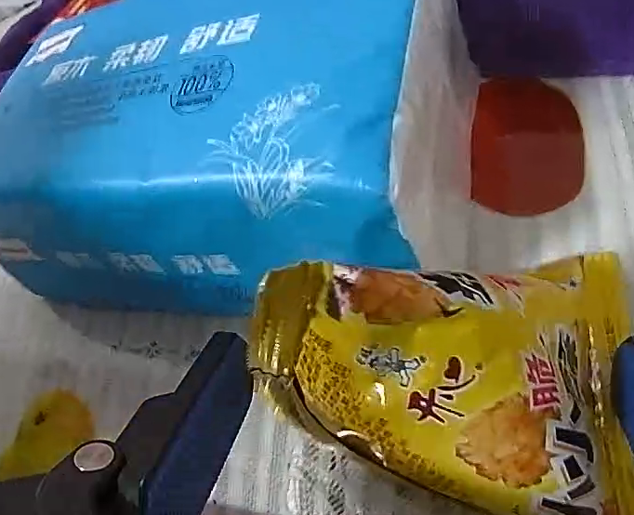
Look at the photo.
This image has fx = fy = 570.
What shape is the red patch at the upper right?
Roughly round, with somewhat flattened sides.
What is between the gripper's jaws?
A shiny yellow snack packet is between the gripper's jaws.
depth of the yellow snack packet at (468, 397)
approximately 3.6 inches
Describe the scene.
A large blue pack with white Chinese writing and a flower drawing sits on a pale, patterned surface. In front of it, a yellow snack packet lies between the dark jaws of a gripper. There is also a red patch and some purple material on the right, and a yellow shape at the lower left.
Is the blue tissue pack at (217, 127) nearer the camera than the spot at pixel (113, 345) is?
yes
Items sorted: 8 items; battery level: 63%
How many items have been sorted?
8 items have been sorted.
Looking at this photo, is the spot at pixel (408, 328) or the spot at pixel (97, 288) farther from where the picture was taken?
the spot at pixel (97, 288)
